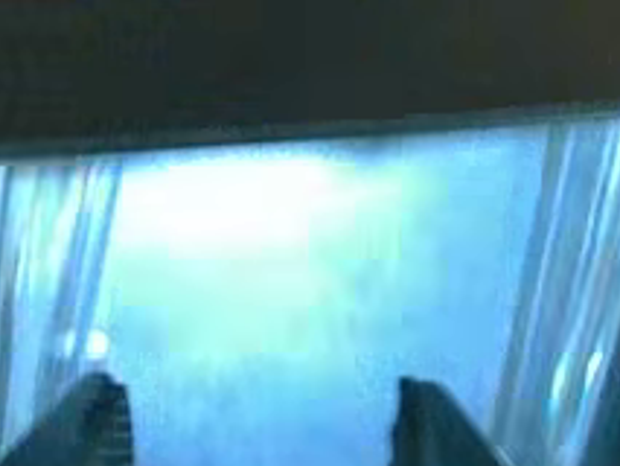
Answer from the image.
Q: How far does pixel [569, 286] lie from the point of view of this shot?
A: about 5.4 inches
Q: Which is farther out, pixel [432, 85] or pixel [144, 286]?
A: pixel [144, 286]
Q: In this photo, does pixel [458, 237] lie less than 4 inches from the point the shot was taken from? Write 1 for yes and 0 for no.
A: 0
Q: Distance of pixel [39, 397] from the lens?
A: about 5.6 inches
Q: What's the range from the camera to pixel [88, 249]?
A: about 5.0 inches
Q: Depth to pixel [280, 263], please.
A: about 5.1 inches
